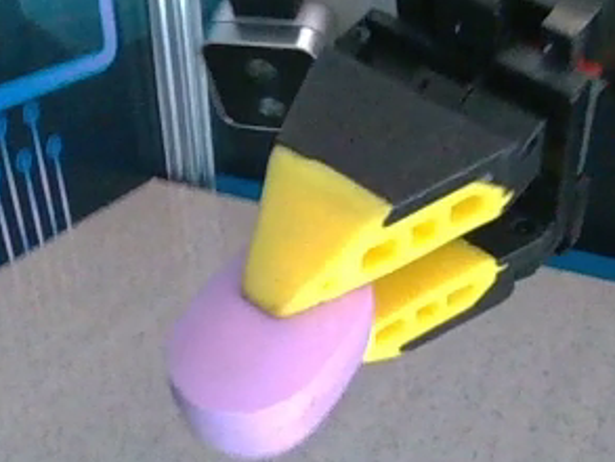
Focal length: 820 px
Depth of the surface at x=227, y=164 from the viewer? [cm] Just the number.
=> 90.8
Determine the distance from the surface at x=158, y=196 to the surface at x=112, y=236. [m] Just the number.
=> 0.095
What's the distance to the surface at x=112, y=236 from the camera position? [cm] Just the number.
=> 77.5
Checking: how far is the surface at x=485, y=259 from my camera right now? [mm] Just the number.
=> 225
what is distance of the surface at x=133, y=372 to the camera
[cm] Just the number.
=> 58.5
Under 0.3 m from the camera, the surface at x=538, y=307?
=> No
